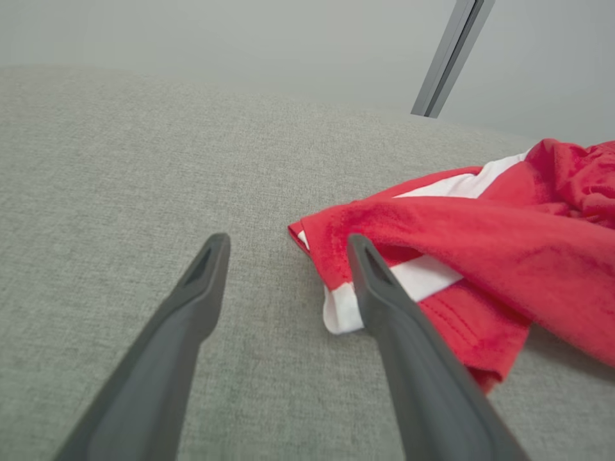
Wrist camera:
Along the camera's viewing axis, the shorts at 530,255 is 135 millimeters out.
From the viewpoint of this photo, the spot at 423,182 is 210 millimeters away.
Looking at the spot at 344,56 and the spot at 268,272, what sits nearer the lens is the spot at 268,272.
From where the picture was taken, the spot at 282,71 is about 594 millimeters away.
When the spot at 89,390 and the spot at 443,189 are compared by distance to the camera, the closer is the spot at 89,390.
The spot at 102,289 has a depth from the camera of 136 millimeters.
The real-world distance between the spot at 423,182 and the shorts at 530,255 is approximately 88 millimeters.
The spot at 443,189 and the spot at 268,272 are 128 millimeters apart.
